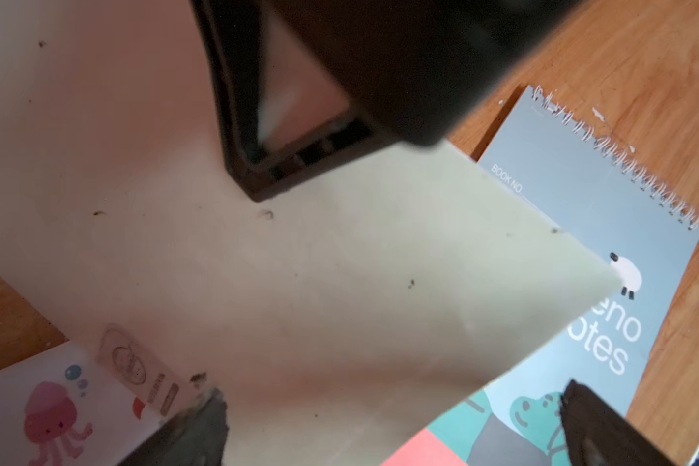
How much should the hand move in the plane normal to the approach direction to point right at the Steno notebook at (486, 463), in cm? Roughly is fine. Number only. Positive means right and down.
[+6, +11]

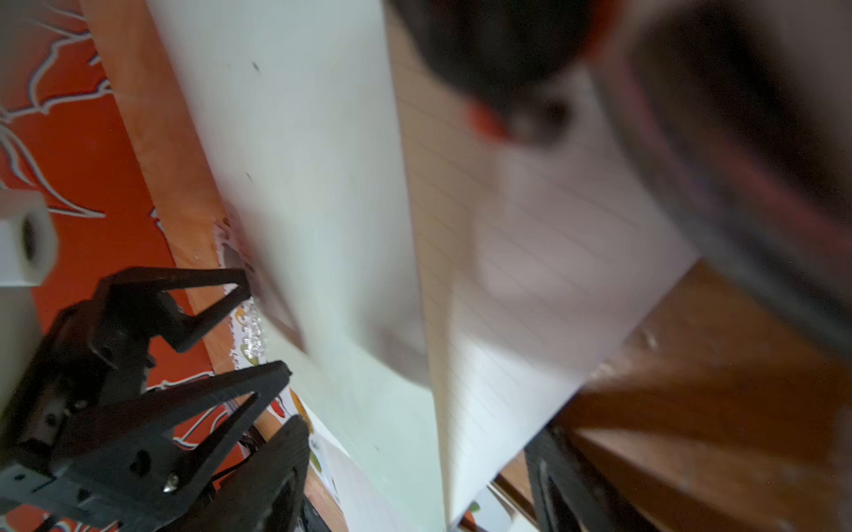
How much should the hand move in the plane normal to the approach direction to point right at the lined page at (539, 296), in cm? Roughly is fine. Number only. Positive means right and down.
[+3, -4]

